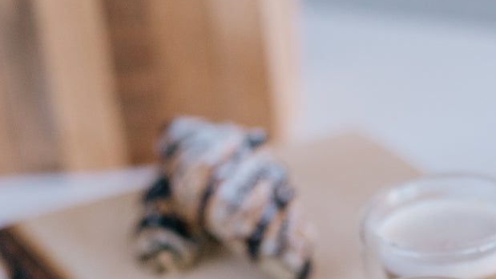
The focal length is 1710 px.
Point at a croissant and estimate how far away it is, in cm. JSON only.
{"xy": [223, 203], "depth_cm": 77.1}
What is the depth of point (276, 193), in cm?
78.1
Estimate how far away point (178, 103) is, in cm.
102.0
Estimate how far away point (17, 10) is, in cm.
97.2
